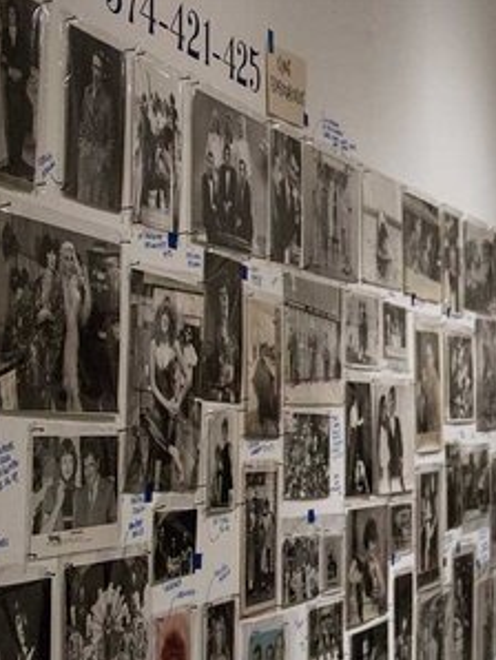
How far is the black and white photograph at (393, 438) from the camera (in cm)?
281.6
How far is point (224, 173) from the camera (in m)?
2.127
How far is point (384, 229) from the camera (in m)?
2.775
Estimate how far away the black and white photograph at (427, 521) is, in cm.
303.7
